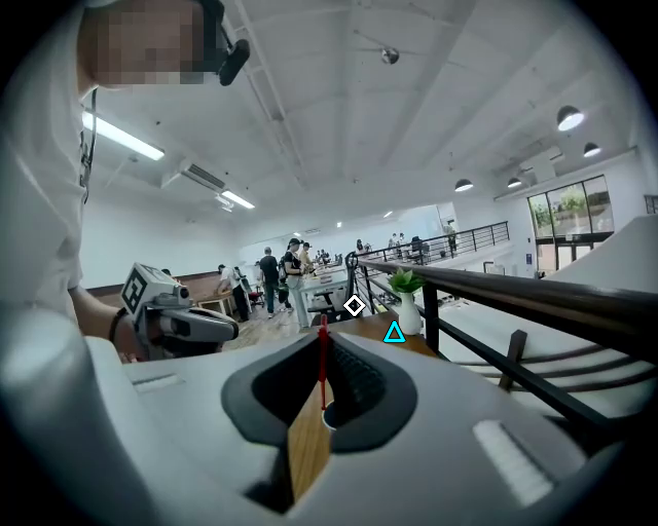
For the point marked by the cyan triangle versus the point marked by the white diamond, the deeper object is the point marked by the white diamond.
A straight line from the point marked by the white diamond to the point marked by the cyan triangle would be 2.8 ft long.
